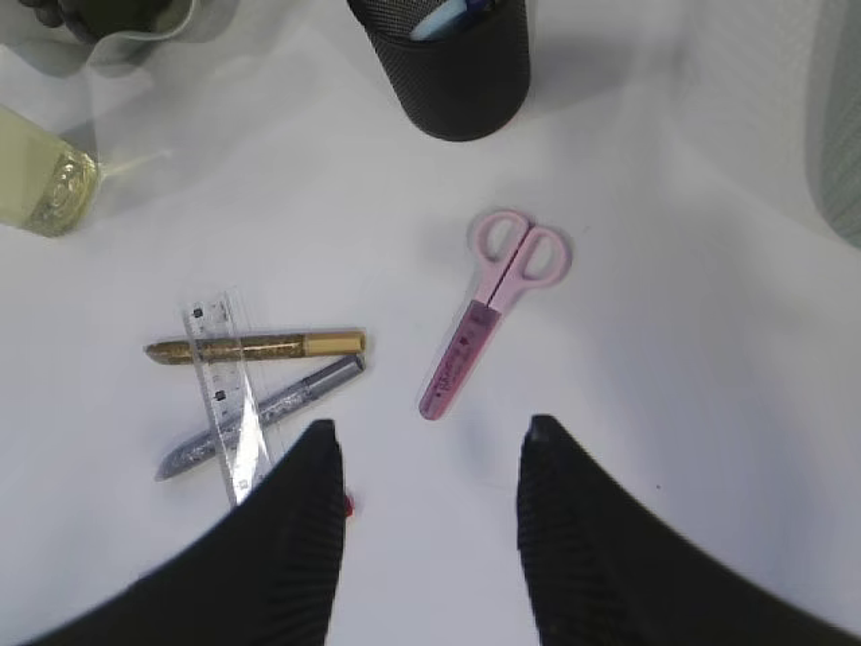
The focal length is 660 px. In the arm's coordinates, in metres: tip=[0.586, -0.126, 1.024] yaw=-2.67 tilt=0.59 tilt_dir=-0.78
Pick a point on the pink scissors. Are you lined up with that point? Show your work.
Pink scissors: pixel (491, 310)
Going straight down, the gripper lands at: (510, 402)
Error right in the image ~ -0.009 m
Error up in the image ~ 0.049 m
Image right, in the arm's axes = (cos(yaw), sin(yaw)) = (cos(-2.67), sin(-2.67)) = (-0.891, -0.454)
Image up, in the arm's axes = (-sin(yaw), cos(yaw)) = (0.454, -0.891)
Move = error right * image right + error up * image up = -0.009 * (-0.891, -0.454) + 0.049 * (0.454, -0.891) = (0.030, -0.040) m
Target = tip + move = (0.586, -0.126) + (0.030, -0.040) = (0.616, -0.166) m
Distance to move = sqrt(0.030**2 + (-0.040)**2) = 0.050 m
Lined up (within 0.02 m)? 0.050 >= 0.02, so no
